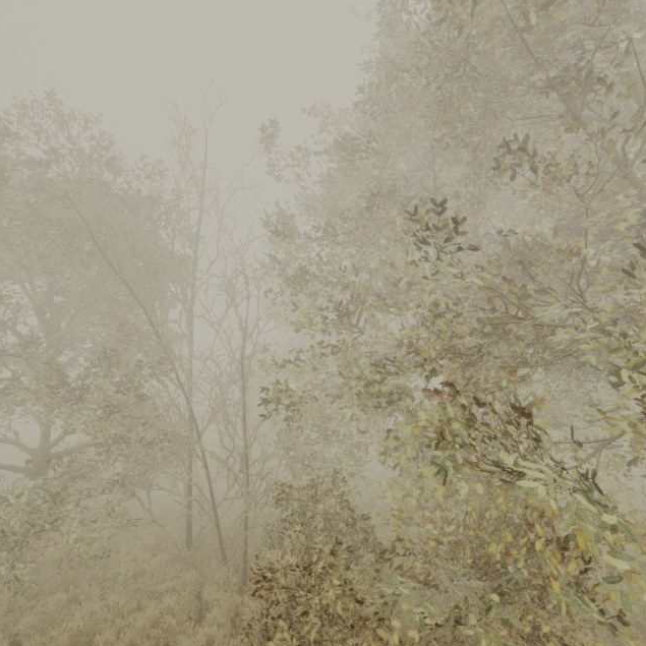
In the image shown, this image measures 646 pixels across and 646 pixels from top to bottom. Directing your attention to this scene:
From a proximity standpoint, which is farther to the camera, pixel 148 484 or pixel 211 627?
pixel 148 484

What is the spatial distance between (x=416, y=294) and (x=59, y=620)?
9.99m

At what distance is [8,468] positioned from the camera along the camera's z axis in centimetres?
913

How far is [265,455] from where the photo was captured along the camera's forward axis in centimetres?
831

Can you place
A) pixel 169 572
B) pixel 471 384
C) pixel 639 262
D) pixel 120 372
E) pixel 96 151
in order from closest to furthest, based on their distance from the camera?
1. pixel 471 384
2. pixel 639 262
3. pixel 169 572
4. pixel 120 372
5. pixel 96 151

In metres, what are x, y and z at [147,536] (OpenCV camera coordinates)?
(-5.21, 6.33, 9.63)

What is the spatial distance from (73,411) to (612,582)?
10.3 metres

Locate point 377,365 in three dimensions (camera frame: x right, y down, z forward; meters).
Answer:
(0.87, 0.67, 5.12)

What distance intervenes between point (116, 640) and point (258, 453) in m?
15.3

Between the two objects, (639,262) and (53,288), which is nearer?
(639,262)

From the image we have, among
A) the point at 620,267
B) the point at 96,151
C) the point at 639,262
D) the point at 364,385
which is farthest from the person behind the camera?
the point at 96,151

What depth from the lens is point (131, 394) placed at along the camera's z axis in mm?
7723

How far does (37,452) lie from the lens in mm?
9665

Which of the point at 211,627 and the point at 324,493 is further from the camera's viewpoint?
the point at 324,493

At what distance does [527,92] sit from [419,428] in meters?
6.04

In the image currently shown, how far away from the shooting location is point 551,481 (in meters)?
2.54

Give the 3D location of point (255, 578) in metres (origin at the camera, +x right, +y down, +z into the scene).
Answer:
(-1.03, 3.94, 5.02)

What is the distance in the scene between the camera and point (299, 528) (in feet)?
18.1

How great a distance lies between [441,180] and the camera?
1074 cm

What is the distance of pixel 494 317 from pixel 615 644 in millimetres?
6204

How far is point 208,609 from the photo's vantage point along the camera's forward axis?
7.23 metres

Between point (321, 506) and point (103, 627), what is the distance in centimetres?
477

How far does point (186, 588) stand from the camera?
7.23m
